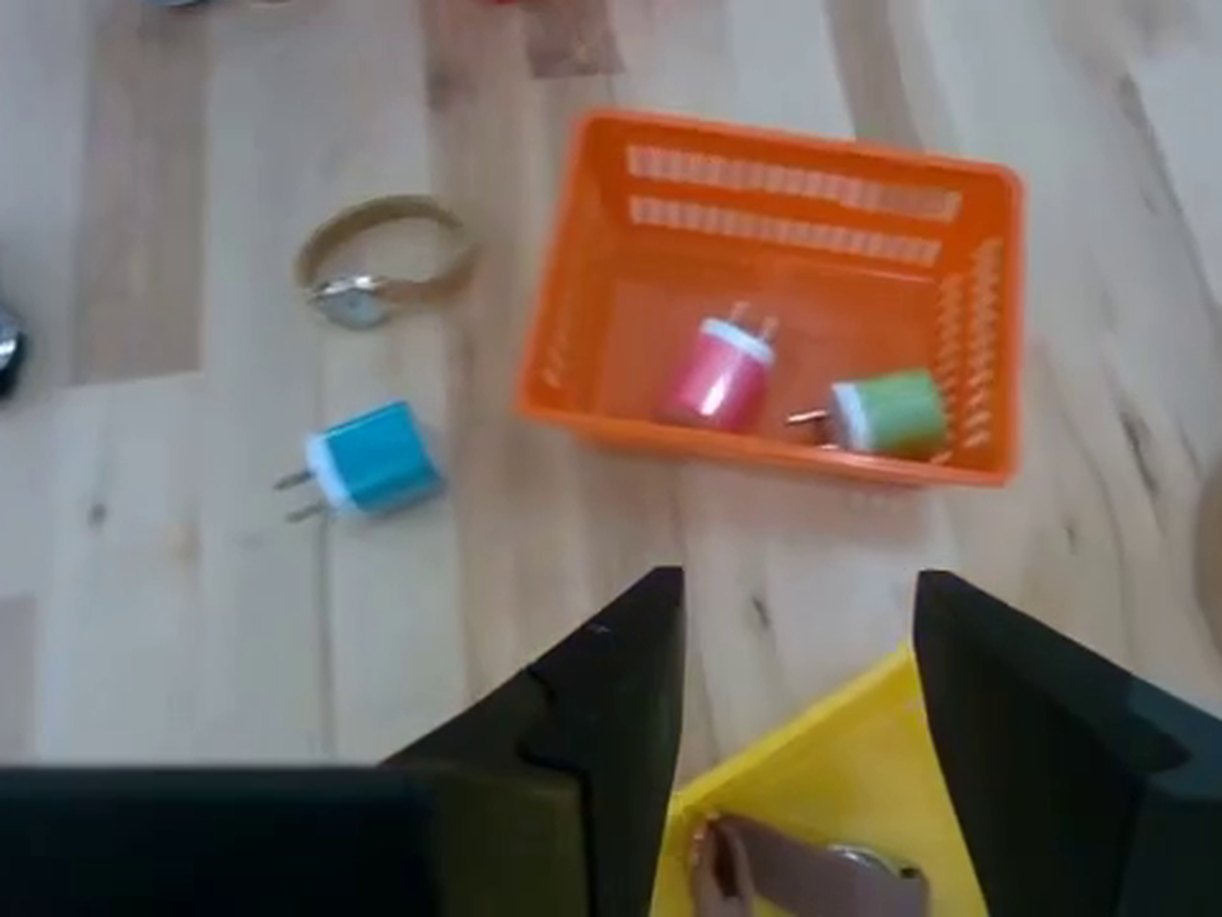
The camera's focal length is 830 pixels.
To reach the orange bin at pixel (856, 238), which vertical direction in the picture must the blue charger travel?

Up

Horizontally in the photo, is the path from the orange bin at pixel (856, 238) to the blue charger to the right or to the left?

Left

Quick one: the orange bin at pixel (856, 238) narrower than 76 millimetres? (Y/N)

N

